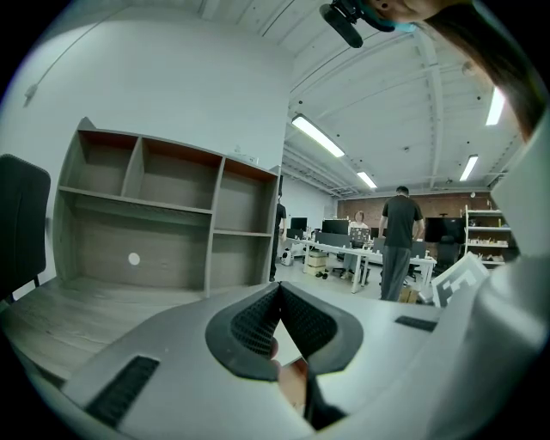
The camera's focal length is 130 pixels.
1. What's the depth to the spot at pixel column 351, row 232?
89.2 inches
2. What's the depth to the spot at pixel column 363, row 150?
92.5 inches
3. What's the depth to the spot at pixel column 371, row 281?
91.9 inches
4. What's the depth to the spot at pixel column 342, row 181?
155.7 inches
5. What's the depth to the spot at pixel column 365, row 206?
169.5 inches
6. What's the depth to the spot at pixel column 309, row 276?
105.2 inches
